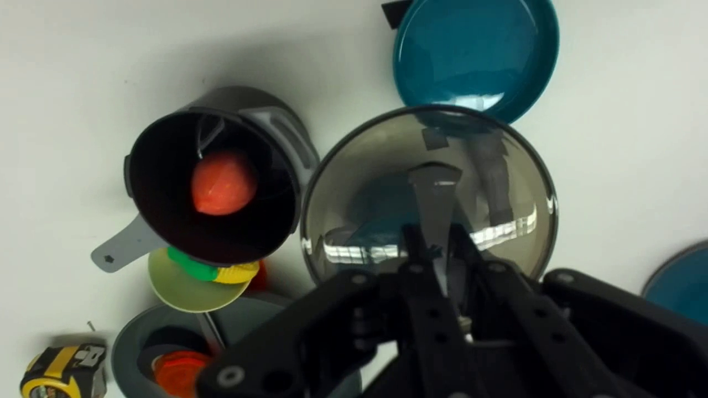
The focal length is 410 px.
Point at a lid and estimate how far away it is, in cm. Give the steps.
Pixel: (394, 162)
Endpoints: (305, 195), (554, 190)
Apparent size = √((554 − 305)² + (195 − 190)²) = 249 px
Physical size ≈ 10.7 cm
Depth = focal length × physical size / apparent size = 410 × 10.7 / 249 = 17.6 cm
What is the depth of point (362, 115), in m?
0.33
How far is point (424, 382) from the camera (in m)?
0.07
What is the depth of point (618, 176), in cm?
35.2
